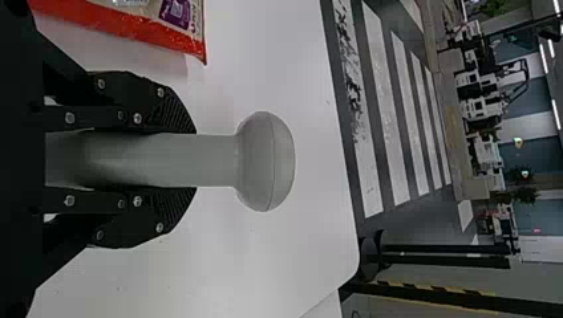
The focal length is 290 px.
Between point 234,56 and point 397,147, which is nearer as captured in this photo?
point 234,56

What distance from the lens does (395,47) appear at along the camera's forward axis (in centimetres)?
387.6

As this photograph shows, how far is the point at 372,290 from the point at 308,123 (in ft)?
3.788

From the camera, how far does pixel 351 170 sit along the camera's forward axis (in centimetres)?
226.8

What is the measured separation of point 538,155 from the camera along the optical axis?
11.139 meters

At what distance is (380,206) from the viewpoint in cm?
262.3

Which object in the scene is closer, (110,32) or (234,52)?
(110,32)

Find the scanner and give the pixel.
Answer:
[266, 160]

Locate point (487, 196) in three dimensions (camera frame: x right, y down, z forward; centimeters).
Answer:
(384.5, 74.5, 544.8)

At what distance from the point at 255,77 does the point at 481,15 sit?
50.286 feet

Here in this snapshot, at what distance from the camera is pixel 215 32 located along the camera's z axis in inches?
14.02

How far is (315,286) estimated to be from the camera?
425mm

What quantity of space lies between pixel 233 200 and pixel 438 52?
22.090 ft

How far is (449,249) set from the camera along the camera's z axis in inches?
86.10

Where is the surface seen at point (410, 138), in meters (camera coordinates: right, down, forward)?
(1.644, -0.255, 3.789)

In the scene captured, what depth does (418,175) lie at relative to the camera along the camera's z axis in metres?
3.779

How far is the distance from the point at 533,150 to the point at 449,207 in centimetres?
927.3

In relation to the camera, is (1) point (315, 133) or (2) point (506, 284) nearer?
(1) point (315, 133)
